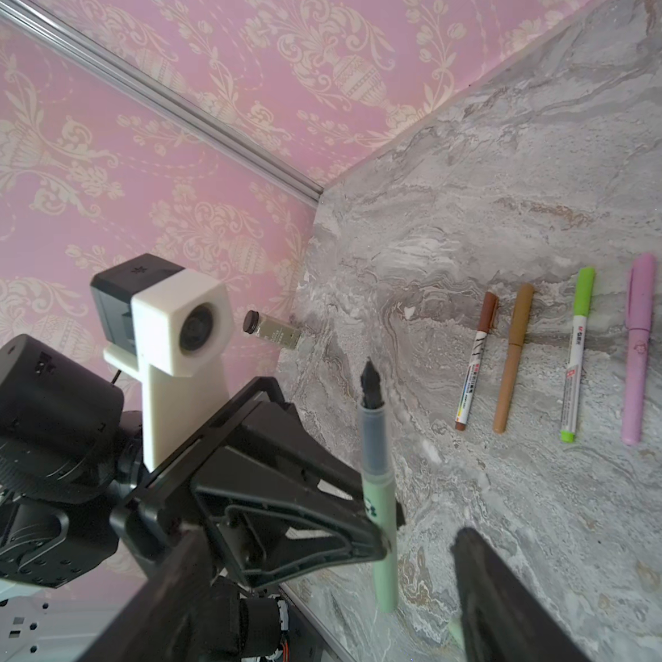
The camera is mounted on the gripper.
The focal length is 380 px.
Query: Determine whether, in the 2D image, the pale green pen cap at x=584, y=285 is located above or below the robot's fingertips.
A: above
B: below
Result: A
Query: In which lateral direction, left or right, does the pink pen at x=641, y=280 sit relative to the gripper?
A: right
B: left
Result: A
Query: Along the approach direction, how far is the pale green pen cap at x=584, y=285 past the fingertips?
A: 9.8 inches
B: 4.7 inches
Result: A
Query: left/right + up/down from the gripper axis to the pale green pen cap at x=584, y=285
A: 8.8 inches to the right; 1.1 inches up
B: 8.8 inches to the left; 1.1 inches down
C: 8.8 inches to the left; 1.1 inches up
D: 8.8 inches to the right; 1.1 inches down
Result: D
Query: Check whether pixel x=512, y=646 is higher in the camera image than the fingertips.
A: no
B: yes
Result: A
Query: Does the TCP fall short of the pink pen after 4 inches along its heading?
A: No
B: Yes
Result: B
